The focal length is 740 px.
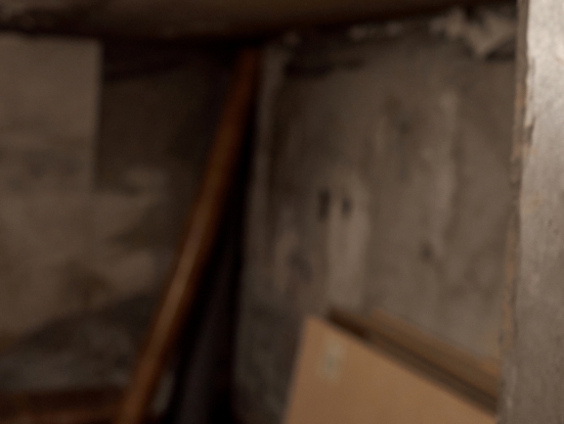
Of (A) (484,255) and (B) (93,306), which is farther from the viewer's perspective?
(B) (93,306)

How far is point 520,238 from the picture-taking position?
3.81 ft

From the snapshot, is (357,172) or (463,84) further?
(357,172)

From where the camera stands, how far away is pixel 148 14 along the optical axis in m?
2.92

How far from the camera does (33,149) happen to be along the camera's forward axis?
387 cm

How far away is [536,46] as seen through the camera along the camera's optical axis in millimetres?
1122

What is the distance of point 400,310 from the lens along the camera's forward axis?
297 cm

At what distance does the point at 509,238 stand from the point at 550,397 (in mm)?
242

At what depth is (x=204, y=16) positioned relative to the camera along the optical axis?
115 inches

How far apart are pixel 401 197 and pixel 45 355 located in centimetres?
225

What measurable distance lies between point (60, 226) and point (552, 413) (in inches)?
130

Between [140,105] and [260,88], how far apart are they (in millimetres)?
676

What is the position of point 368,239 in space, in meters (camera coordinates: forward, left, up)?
(3.17, -0.36, -0.11)

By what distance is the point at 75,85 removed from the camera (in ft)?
12.8

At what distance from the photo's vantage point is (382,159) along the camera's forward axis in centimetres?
309

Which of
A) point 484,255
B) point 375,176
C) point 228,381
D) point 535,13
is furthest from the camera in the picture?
point 228,381

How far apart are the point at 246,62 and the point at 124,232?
1.17 m

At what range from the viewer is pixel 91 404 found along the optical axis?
3.86 metres

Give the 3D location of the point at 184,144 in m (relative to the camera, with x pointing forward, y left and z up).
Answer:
(4.21, 0.56, 0.39)

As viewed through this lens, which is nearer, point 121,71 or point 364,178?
point 364,178

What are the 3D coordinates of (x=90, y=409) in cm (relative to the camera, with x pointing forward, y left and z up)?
(381, 99, -101)

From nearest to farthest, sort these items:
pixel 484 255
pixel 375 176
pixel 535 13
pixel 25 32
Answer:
1. pixel 535 13
2. pixel 484 255
3. pixel 375 176
4. pixel 25 32

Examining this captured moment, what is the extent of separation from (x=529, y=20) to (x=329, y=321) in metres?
2.41
